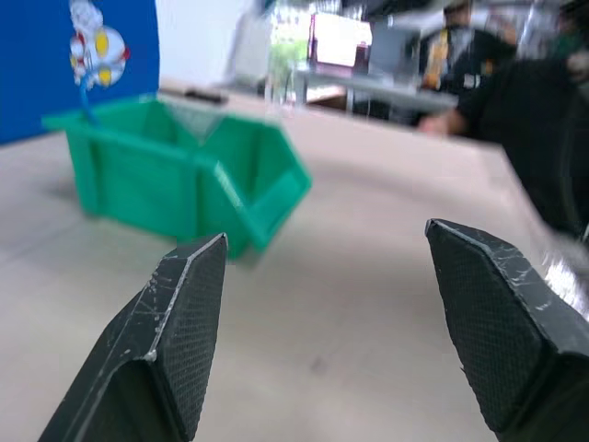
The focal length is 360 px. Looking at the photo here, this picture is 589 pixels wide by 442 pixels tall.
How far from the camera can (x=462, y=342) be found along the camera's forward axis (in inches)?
3.17

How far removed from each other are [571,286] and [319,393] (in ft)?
0.766

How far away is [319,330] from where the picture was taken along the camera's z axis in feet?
0.702

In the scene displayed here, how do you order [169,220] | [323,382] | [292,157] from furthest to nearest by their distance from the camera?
[292,157]
[169,220]
[323,382]

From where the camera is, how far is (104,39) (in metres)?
0.443

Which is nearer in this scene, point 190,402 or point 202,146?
point 190,402

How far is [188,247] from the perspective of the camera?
85mm

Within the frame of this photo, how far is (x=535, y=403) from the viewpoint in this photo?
0.196 ft

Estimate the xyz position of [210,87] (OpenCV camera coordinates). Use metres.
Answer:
(-0.181, -0.285, 0.761)

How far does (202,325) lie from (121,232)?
23.2 cm

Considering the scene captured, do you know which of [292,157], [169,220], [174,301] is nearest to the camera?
[174,301]

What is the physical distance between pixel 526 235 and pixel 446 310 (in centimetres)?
33.3

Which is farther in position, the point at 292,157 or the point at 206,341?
the point at 292,157

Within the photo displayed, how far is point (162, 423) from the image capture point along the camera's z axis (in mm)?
62

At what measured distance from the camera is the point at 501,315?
0.066m

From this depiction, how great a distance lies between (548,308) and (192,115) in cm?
32.6

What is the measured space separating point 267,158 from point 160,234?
11.3 cm

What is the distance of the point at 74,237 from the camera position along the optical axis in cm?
26.7

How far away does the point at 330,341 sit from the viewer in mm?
207

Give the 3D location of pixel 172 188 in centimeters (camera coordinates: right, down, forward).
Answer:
(-8.3, -2.3, 24.5)

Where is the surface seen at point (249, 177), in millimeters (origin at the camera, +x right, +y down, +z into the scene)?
(-43, -42, 335)

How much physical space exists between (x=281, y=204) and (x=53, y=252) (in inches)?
6.50

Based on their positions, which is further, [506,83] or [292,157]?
[506,83]
